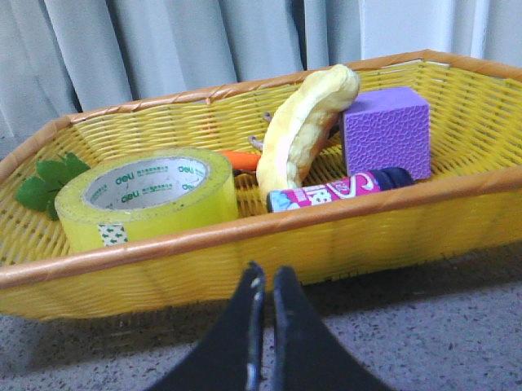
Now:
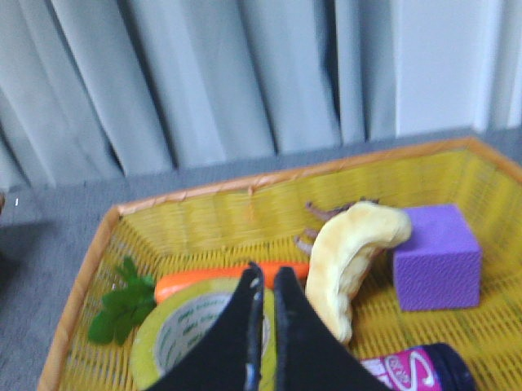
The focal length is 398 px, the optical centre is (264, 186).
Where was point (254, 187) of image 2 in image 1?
[211, 98]
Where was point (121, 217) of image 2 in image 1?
[70, 123]
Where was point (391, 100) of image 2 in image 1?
[356, 53]
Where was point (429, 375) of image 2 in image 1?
[369, 182]
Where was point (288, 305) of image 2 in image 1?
on the gripper
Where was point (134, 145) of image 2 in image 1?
[97, 90]
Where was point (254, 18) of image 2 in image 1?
out of view
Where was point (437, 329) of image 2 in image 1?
hidden
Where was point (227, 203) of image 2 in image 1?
[183, 113]
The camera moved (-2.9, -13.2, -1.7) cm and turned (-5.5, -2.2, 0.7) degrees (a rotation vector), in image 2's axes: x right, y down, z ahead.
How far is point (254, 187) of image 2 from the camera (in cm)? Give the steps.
In image 1: (211, 98)
Lens distortion: small
Corrected for the turn = (211, 98) rotated by (5.5, 2.2, -0.7) degrees = (224, 58)
Parallax in y = 58 - 187 = -129 px
Pixels from centre = 58 - 186 = -128 px
Depth = (focal length * move down - pixels from centre * move ahead) / parallax = (398 * (-13.2) - (-128) * (-1.7)) / (-129) = (-5253.6 - 217.6) / (-129) = -5471.2 / (-129) = 42.4 cm
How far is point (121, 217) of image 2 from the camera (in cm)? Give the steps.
In image 1: (70, 123)
Lens distortion: small
Corrected for the turn = (70, 123) rotated by (5.5, 2.2, -0.7) degrees = (84, 87)
Parallax in y = 87 - 217 = -130 px
Pixels from centre = 87 - 186 = -99 px
Depth = (focal length * move down - pixels from centre * move ahead) / parallax = (398 * (-13.2) - (-99) * (-1.7)) / (-130) = (-5253.6 - 168.3) / (-130) = -5421.9 / (-130) = 41.7 cm
